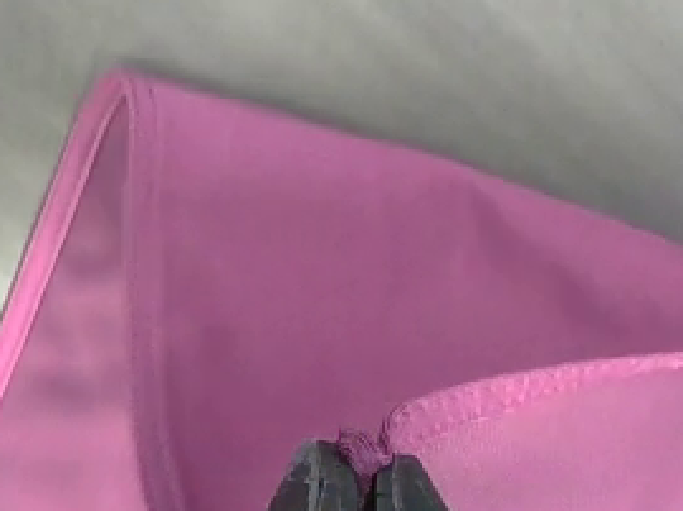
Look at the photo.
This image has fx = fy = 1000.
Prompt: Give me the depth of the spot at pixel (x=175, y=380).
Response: About 25.2 cm.

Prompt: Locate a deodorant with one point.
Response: I can't see the deodorant here.

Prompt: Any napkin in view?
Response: Yes.

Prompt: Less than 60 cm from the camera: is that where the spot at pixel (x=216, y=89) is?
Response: Yes.

